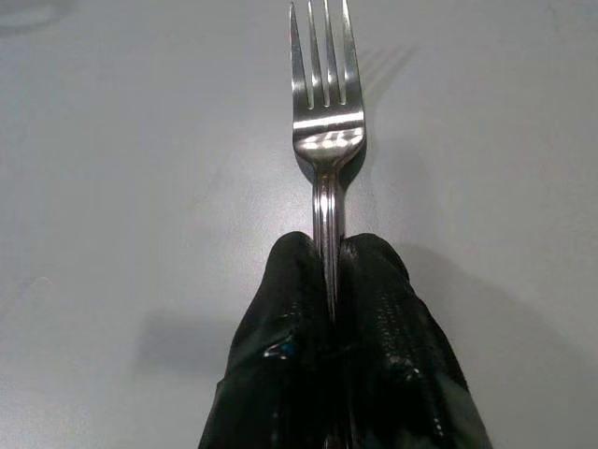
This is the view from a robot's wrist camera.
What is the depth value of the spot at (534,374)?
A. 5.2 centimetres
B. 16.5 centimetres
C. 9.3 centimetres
C

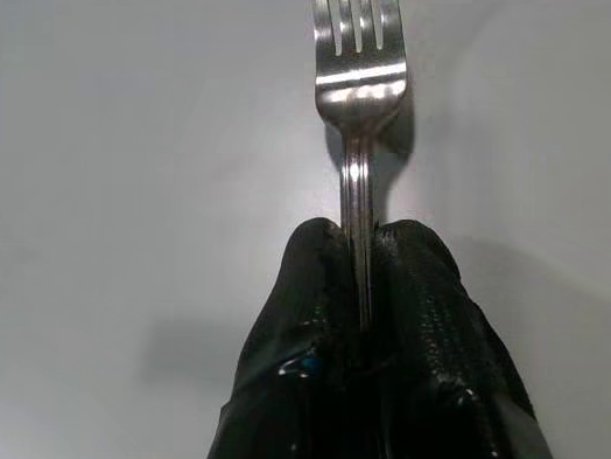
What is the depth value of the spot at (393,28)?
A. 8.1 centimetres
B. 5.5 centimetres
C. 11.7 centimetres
C

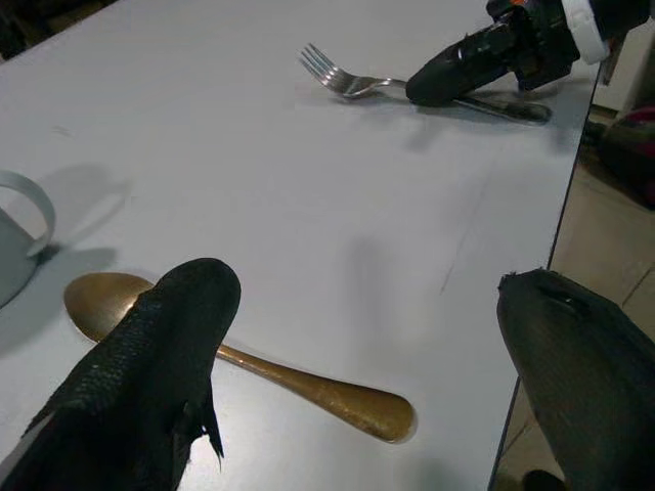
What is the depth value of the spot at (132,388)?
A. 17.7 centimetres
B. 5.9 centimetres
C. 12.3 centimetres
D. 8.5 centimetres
B

